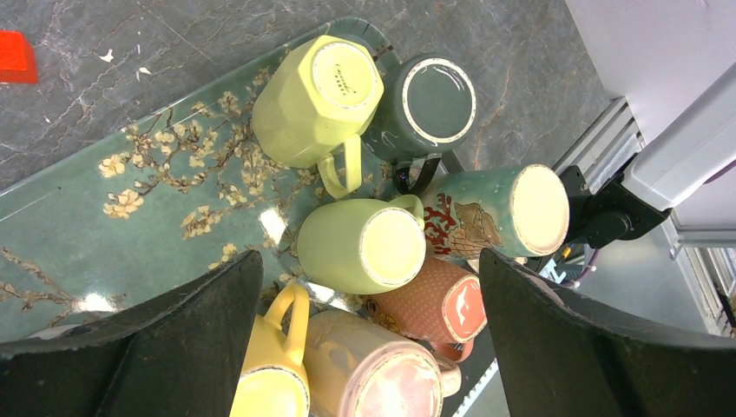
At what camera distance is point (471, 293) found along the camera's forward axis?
0.30m

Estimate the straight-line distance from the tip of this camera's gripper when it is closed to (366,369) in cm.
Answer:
12.5

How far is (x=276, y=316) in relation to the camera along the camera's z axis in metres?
0.31

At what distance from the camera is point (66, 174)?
0.26 metres

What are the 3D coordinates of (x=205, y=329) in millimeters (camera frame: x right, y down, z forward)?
(-44, 31, 98)

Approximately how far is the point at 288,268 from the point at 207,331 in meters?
0.24

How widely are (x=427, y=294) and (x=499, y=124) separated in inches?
11.33

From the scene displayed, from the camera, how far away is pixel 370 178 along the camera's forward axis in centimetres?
38.3

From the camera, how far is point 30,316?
0.818 ft

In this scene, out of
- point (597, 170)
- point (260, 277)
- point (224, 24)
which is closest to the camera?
point (260, 277)

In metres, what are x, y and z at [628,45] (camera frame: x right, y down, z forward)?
(0.403, -0.260, 0.588)

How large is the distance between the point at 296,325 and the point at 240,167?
0.14 m

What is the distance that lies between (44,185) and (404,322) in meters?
0.28

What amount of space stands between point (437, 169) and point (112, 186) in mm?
307

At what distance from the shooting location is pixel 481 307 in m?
0.30

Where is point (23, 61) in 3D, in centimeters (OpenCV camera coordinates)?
(-22.8, -9.6, 24.2)

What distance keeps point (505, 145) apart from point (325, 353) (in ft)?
1.17

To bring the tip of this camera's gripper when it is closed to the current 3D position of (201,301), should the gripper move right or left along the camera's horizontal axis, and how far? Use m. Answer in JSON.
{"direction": "left", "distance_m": 0.043}

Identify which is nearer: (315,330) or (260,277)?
(260,277)

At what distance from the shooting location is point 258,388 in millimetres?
217

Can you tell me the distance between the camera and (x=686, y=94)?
0.58 metres

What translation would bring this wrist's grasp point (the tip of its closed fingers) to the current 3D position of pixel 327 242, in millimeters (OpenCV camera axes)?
(-34, 7, 138)

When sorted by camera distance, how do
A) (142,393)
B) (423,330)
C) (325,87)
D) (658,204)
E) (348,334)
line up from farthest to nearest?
1. (658,204)
2. (423,330)
3. (348,334)
4. (325,87)
5. (142,393)

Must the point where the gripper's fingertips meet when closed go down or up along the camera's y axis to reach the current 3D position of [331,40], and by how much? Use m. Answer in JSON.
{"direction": "up", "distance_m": 0.133}

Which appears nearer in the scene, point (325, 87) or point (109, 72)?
point (325, 87)

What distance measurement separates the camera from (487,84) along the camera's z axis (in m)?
0.48

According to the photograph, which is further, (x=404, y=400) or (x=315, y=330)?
(x=315, y=330)
